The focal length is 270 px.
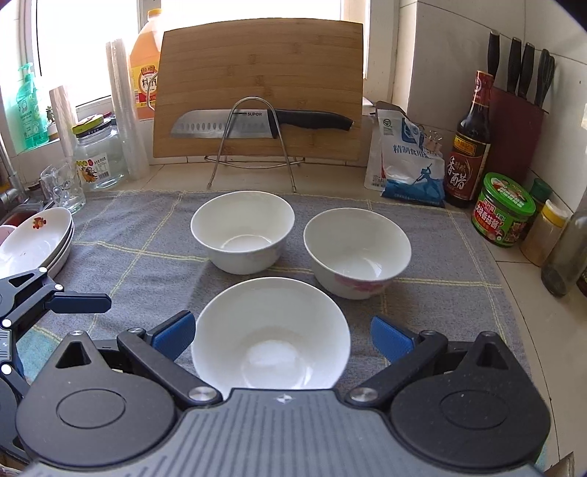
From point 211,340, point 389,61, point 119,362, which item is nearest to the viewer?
point 119,362

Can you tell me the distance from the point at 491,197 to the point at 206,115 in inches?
18.50

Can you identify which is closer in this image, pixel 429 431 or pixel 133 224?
pixel 429 431

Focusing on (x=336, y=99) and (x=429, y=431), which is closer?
(x=429, y=431)

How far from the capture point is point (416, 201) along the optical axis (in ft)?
1.353

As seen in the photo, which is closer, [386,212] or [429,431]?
[429,431]

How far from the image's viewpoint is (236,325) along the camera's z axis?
0.721 feet

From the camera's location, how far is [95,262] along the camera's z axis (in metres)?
0.311

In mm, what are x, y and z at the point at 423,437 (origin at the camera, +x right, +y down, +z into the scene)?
(27, 36, 39)

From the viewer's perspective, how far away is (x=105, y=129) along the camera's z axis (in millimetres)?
425

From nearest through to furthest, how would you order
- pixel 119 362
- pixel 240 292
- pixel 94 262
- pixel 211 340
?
1. pixel 119 362
2. pixel 211 340
3. pixel 240 292
4. pixel 94 262

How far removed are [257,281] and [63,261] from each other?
0.969ft

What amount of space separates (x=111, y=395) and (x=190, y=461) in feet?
0.089

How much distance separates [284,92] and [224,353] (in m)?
0.381

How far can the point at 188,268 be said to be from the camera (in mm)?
307

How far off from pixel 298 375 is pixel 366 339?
0.246ft

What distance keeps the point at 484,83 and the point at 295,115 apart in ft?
1.043

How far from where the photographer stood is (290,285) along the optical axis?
8.75 inches

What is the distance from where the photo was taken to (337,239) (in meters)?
0.305

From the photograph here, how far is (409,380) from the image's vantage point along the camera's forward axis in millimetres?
61

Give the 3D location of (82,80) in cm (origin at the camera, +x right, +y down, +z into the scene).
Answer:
(-60.4, -51.5, 52.8)

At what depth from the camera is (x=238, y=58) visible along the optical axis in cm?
36.6

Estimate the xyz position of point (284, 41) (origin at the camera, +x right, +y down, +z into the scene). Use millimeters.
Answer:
(1, -345, 351)
